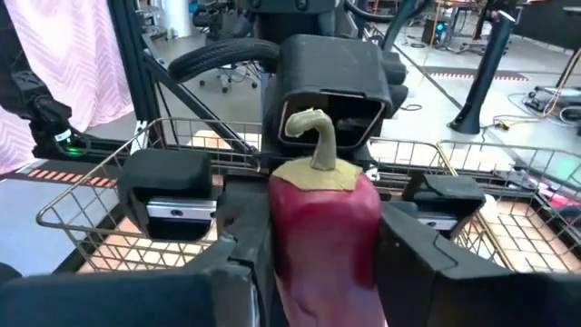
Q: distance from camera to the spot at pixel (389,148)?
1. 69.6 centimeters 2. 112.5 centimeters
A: 1.
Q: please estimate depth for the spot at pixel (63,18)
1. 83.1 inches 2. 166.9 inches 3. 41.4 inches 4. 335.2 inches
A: 1.
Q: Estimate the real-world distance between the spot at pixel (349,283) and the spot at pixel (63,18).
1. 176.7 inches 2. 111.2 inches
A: 2.
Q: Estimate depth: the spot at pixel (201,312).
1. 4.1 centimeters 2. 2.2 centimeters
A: 1.
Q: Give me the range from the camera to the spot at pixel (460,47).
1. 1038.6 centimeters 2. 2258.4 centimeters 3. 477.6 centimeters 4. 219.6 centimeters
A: 3.
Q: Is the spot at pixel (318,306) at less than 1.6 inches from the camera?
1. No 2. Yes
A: 1.
